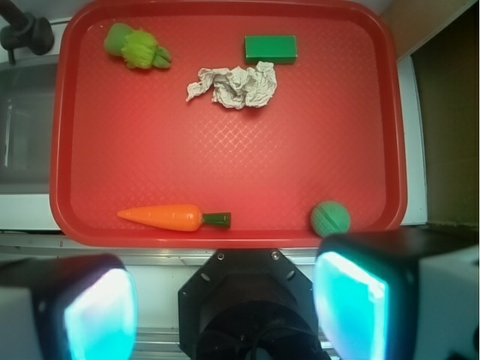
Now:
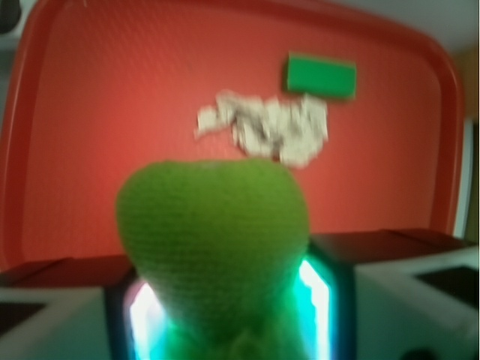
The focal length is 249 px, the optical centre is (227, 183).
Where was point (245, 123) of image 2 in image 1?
[220, 86]
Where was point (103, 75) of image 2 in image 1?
[119, 71]
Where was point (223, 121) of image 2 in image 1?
[204, 88]
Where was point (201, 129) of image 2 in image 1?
[190, 96]
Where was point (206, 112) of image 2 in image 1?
[193, 84]
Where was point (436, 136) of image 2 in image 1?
[374, 77]
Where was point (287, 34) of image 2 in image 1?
[243, 24]
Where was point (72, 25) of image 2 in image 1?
[94, 41]
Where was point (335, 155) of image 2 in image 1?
[292, 102]
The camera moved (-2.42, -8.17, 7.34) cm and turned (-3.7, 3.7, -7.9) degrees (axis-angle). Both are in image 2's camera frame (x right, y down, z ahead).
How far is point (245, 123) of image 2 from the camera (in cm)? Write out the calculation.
In image 1: (220, 86)
Lens distortion: small
Without the rotation = (220, 86) rotated by (3.7, -3.7, 7.9) degrees = (218, 66)
Disparity in y = 66 - 123 = -57 px
Pixels from centre = 66 - 183 = -117 px
Depth = (focal length * move down - pixels from centre * move ahead) / disparity = (249 * (-8.17) - (-117) * 7.34) / (-57) = (-2034.33 - (-858.78)) / (-57) = -1175.55 / (-57) = 20.6 cm
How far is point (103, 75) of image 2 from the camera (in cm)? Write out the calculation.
In image 1: (119, 71)
Lens distortion: too large to triangulate
Depth ≈ 19.9 cm
